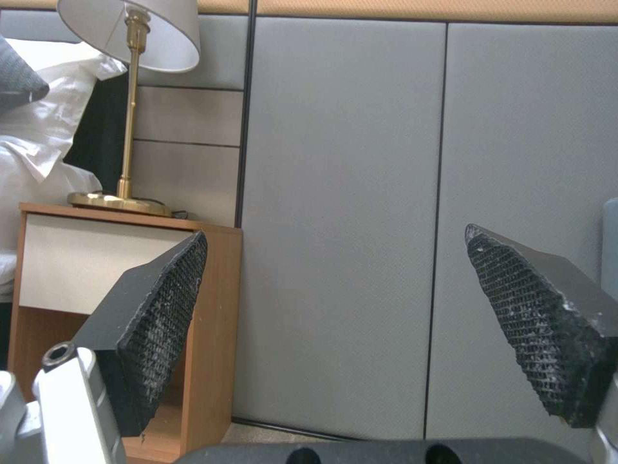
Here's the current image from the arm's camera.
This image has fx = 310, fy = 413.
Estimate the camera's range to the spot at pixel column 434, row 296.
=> approximately 32.8 inches
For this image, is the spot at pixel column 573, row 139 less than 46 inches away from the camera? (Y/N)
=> Y
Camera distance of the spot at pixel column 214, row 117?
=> approximately 35.8 inches
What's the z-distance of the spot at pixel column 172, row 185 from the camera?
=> approximately 36.2 inches
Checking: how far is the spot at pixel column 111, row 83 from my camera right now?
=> approximately 34.6 inches
